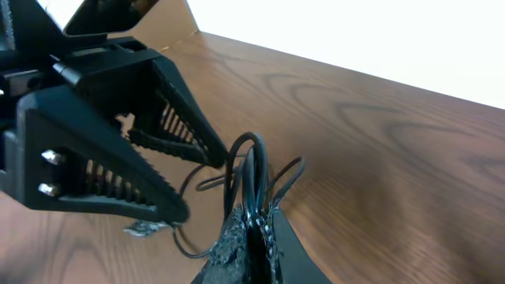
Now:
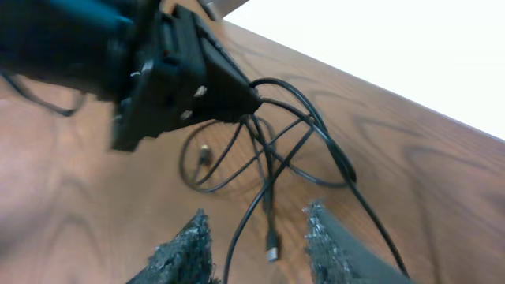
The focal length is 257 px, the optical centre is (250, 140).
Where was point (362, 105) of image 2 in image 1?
[341, 91]
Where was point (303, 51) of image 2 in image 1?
[281, 50]
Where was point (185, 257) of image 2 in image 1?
on the gripper
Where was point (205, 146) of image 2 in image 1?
hidden
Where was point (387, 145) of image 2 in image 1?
[367, 126]
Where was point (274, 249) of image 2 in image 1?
hidden
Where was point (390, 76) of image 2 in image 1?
[364, 60]
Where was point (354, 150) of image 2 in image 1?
[337, 135]
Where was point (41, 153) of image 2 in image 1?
hidden
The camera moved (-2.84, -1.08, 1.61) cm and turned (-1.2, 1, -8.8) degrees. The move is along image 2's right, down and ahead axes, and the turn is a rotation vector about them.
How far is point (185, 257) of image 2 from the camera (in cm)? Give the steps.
In image 1: it moves with the camera, so can't triangulate
Depth by eye ≈ 7.2 cm
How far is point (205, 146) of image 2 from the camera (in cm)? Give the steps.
In image 1: hidden, so can't triangulate
Depth by eye ≈ 44.3 cm
